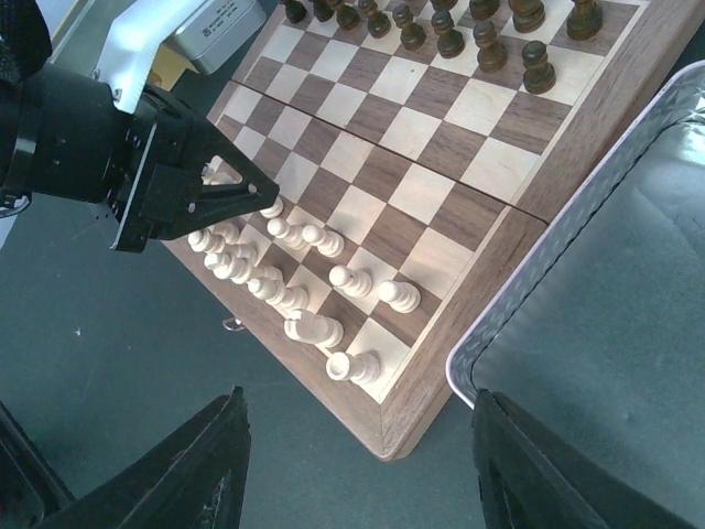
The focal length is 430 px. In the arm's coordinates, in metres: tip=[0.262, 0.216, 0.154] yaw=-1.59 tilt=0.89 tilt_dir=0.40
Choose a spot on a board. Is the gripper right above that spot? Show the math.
Board: pixel (306, 107)
Going straight down, the gripper lands at: (490, 415)
Offset right in the image ~ -0.100 m
Offset up in the image ~ 0.208 m
Image right, in the arm's axes = (cos(yaw), sin(yaw)) = (cos(-1.59), sin(-1.59)) = (-0.019, -1.000)
Image up, in the arm's axes = (-sin(yaw), cos(yaw)) = (1.000, -0.019)
Move = offset right * image right + offset up * image up = -0.100 * (-0.019, -1.000) + 0.208 * (1.000, -0.019) = (0.210, 0.096) m
New position = tip + move = (0.262, 0.216) + (0.210, 0.096) = (0.472, 0.312) m
Length of the move = sqrt(0.210**2 + 0.096**2) = 0.231 m
Lined up (within 0.02 m)? 0.231 >= 0.02, so no
